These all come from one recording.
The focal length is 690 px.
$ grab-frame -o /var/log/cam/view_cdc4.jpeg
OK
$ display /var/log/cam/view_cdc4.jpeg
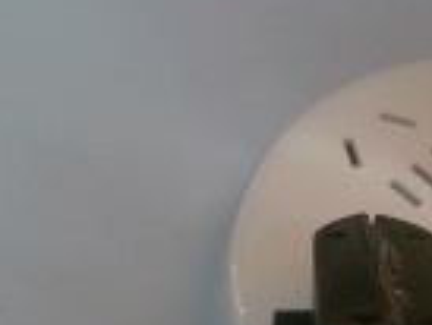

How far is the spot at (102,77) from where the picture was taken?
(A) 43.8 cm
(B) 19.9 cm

(B)

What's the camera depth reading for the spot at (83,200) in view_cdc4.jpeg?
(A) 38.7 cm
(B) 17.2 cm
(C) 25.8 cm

(B)

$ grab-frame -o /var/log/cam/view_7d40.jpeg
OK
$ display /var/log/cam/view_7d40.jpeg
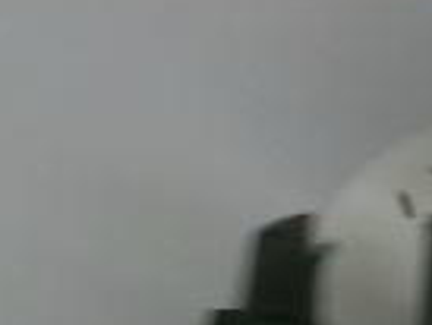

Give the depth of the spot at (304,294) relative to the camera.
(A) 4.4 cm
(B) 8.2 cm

(B)

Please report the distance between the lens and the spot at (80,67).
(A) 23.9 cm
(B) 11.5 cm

(A)

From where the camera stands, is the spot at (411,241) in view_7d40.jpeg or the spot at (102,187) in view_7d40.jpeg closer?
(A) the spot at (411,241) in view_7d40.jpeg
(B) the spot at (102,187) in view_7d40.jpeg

(A)

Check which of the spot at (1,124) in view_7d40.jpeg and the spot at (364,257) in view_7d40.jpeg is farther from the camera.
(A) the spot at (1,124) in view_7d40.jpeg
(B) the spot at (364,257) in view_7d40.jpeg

(A)

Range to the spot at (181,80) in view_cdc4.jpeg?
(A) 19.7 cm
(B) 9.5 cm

(A)

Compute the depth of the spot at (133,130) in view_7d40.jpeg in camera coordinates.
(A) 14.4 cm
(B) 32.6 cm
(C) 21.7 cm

(C)

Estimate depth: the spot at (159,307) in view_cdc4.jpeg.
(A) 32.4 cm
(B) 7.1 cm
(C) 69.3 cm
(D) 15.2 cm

(D)

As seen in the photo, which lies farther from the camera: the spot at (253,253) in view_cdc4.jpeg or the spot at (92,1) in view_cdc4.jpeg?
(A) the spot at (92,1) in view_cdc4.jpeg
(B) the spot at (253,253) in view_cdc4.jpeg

(A)

